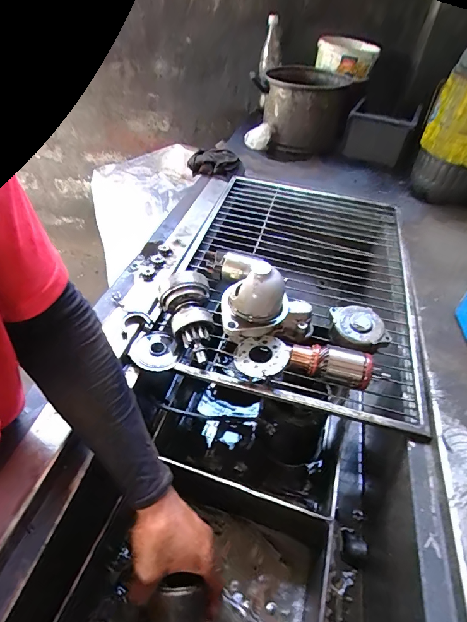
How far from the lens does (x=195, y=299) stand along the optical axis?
551 mm

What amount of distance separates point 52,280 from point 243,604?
0.474 metres

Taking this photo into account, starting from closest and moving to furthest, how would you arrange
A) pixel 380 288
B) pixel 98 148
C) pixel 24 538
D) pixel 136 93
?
pixel 24 538, pixel 380 288, pixel 136 93, pixel 98 148

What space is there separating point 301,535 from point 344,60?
1252 millimetres

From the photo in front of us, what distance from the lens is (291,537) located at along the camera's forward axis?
0.518 meters

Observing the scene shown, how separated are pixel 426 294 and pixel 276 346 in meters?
0.358

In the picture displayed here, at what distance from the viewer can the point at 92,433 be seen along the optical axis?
38.3 cm

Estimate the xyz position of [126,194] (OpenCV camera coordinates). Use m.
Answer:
(-0.347, -0.377, 1.146)

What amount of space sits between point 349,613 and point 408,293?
0.511 meters

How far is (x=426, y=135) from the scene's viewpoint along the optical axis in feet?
2.853

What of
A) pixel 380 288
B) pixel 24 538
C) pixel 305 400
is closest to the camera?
pixel 24 538

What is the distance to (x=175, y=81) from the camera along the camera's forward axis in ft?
4.883

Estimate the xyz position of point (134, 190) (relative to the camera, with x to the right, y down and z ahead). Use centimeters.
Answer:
(-31.8, -38.7, 113.2)

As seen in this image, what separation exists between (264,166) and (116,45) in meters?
0.964

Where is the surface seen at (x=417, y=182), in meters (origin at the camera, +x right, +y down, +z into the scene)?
(0.479, -0.334, 0.920)

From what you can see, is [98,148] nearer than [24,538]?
No

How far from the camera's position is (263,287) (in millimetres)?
489

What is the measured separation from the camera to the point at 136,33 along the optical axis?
4.620ft

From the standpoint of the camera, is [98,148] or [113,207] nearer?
[113,207]

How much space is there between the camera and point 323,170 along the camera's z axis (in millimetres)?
1014

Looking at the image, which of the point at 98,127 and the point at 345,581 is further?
the point at 98,127

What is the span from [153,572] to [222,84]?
1.600 metres

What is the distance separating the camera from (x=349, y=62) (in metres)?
1.068
